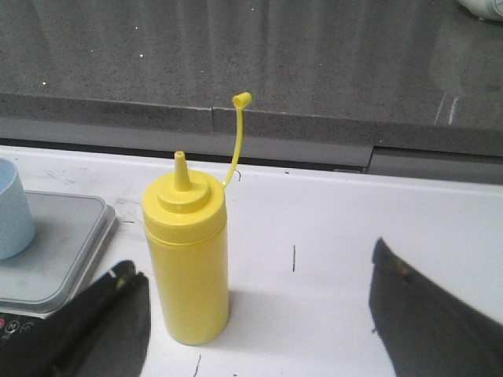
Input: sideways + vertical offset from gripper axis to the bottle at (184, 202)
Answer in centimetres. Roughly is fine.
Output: 5 centimetres left, 4 centimetres down
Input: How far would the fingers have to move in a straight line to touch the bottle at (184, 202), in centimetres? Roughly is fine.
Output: around 16 centimetres
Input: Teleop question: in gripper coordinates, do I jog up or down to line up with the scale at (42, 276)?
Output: down
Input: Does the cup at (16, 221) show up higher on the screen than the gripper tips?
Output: yes
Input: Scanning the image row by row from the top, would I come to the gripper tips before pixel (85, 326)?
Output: yes
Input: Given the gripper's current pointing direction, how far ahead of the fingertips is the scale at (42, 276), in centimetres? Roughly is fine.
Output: around 22 centimetres
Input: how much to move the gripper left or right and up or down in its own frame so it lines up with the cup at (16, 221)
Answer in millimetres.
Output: 223 millimetres left, 95 millimetres down
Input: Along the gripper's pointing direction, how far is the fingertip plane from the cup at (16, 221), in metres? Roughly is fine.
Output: around 0.23 metres
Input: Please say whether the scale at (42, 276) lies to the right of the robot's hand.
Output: no
